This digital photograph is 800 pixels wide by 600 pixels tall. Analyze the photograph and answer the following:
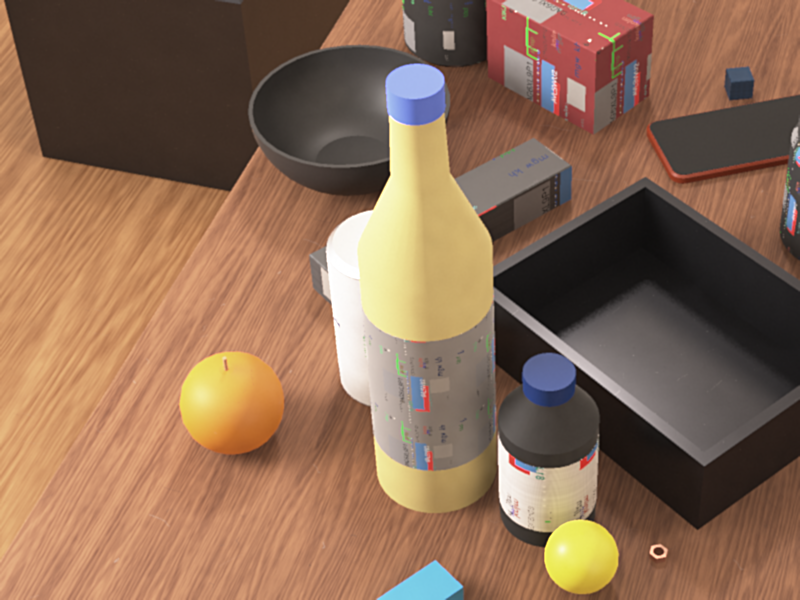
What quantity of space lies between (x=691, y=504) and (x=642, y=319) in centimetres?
17.7

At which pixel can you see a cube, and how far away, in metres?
(739,83), 1.338 metres

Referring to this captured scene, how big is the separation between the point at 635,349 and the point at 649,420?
0.13m

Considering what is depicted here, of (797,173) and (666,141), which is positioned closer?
(797,173)

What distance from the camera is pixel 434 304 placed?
94.1cm

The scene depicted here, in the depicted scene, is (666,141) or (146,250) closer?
(666,141)

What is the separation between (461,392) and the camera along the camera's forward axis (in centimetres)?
99.5

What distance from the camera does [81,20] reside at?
2622 millimetres

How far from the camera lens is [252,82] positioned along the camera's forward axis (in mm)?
2598

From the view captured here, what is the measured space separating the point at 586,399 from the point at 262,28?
5.564 ft

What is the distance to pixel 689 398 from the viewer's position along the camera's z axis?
1118 millimetres

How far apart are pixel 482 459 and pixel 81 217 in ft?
5.91

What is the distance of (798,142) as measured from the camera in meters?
1.16

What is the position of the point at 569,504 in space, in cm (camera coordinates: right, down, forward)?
(10.0, 12.1, 101.5)

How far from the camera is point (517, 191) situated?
1.23 meters

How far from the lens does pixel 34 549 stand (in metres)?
1.06

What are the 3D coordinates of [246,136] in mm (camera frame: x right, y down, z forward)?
(-239, -254, 2673)

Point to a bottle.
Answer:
(428, 314)

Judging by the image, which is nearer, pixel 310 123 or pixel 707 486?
pixel 707 486
